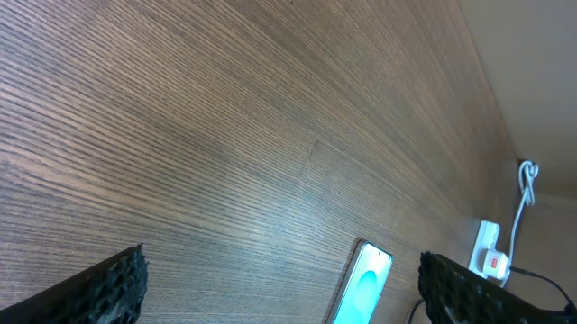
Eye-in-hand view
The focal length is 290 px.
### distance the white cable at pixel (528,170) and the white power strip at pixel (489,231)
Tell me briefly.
roughly 297 mm

